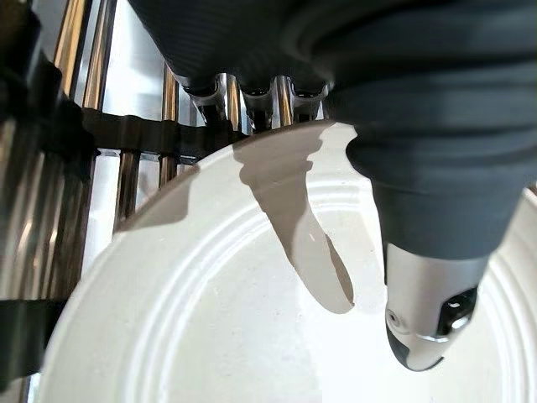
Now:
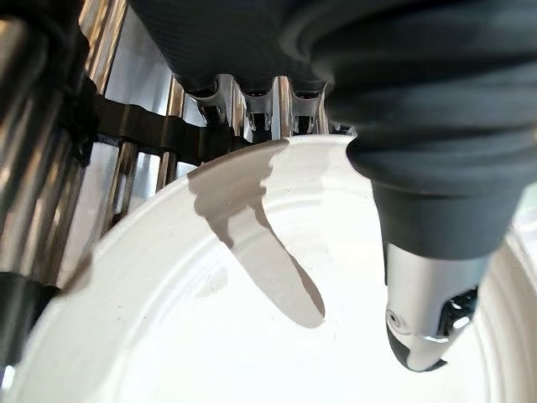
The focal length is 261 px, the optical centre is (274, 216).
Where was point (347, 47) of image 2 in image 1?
on the gripper
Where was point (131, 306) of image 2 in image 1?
[198, 257]
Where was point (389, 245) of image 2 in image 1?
on the gripper
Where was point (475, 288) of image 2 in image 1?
on the gripper
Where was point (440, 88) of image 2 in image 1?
on the gripper
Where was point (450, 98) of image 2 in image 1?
on the gripper
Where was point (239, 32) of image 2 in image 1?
on the gripper
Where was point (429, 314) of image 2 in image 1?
on the gripper
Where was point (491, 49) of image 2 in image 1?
on the gripper
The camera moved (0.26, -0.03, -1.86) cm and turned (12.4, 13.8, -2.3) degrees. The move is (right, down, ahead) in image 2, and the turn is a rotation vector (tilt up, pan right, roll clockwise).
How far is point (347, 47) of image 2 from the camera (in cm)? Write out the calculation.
Match in image 1: it moves with the camera, so can't triangulate
Depth by eye: about 4.9 cm
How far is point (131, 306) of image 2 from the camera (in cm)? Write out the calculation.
Match in image 1: (198, 257)
Lens distortion: small
With the camera's turn undone = (198, 257) rotated by (-12.4, -13.8, 2.3) degrees = (112, 322)
Shift in x = 112 - 131 = -19 px
Pixels from centre = 112 - 274 = -162 px
Depth = (focal length * move right - pixels from centre * move ahead) / shift = (261 * 0.26 - (-162) * (-1.86)) / (-19) = (67.86 - 301.32) / (-19) = -233.46 / (-19) = 12.3 cm
